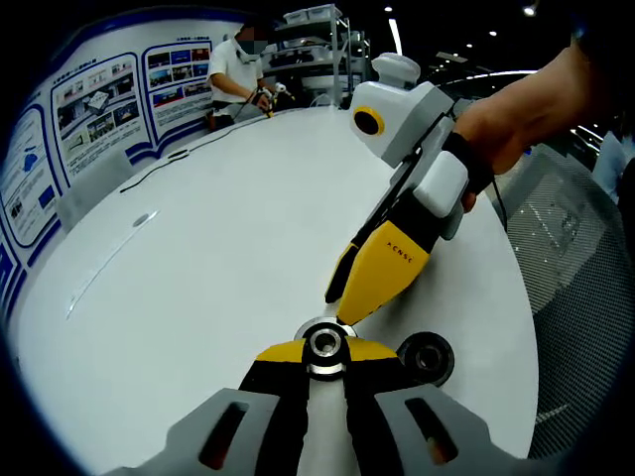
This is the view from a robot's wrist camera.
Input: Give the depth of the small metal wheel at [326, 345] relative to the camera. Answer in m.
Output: 0.129 m
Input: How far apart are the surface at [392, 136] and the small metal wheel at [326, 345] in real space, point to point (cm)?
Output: 15.5 cm
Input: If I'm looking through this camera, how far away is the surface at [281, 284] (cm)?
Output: 18.0 cm
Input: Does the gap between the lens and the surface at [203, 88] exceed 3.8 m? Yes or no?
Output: No
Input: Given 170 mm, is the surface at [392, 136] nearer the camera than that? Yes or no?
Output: Yes
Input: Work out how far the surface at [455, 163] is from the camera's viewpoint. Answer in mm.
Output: 88 mm
